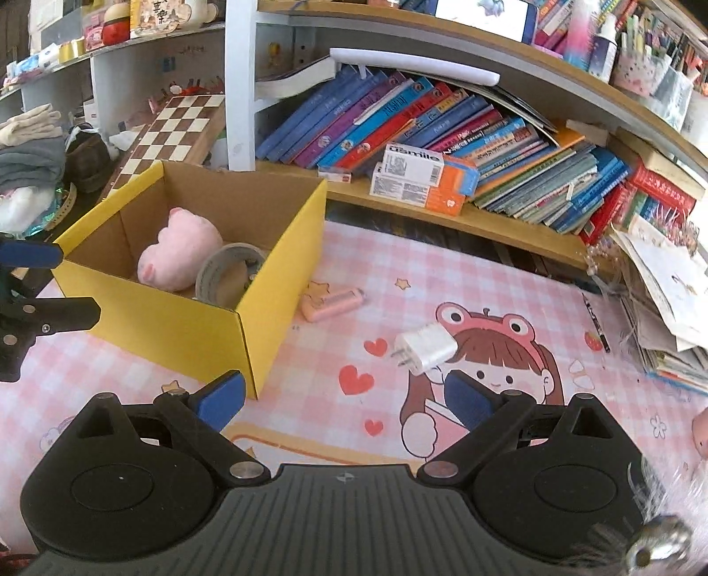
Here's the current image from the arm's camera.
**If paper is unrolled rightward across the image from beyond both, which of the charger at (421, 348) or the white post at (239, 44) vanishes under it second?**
the charger

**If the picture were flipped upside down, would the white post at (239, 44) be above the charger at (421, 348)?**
no

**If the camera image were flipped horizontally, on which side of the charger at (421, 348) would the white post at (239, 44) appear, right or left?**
right

